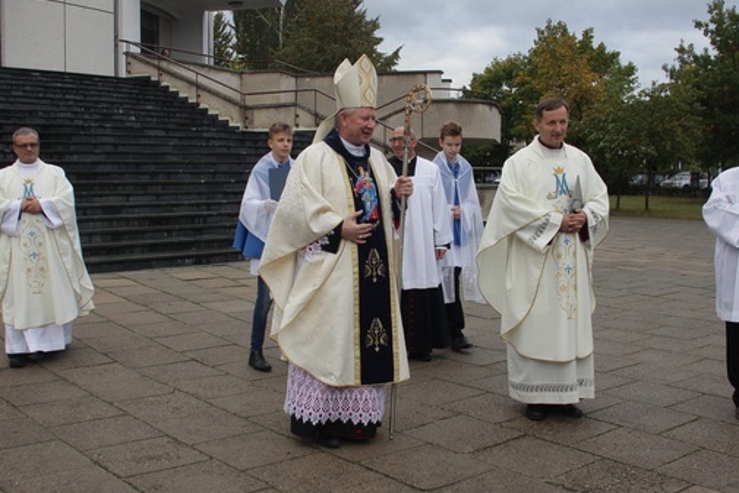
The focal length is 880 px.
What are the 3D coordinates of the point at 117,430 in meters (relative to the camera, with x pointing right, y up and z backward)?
(-1.50, -1.10, -5.22)

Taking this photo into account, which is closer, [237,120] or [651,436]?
[651,436]

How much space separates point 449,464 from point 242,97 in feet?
61.7

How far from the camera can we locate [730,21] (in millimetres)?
38791

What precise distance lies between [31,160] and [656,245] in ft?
46.9

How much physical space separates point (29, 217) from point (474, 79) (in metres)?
53.5

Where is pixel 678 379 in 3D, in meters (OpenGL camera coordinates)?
(2.35, -1.01, -6.72)

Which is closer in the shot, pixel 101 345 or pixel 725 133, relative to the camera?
pixel 101 345

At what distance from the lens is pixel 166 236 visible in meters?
13.3

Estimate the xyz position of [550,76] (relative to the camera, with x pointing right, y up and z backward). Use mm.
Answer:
(8123, 7597, -39819)

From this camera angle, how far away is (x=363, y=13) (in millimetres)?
47707

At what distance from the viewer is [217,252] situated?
13.2 meters

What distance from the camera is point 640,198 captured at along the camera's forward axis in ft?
149

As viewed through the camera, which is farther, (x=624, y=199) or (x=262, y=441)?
(x=624, y=199)

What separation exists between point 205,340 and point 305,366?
3.17 m

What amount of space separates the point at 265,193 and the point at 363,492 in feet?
10.7

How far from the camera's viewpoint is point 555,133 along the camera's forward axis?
18.7 feet

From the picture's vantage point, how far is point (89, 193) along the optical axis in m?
13.9

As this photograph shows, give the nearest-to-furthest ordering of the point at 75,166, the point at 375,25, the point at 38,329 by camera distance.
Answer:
the point at 38,329, the point at 75,166, the point at 375,25

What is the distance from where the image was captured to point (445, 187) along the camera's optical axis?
7.97 m

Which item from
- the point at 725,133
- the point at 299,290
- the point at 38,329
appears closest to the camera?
the point at 299,290

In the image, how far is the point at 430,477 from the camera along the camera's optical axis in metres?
4.52

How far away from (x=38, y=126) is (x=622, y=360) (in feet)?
39.8
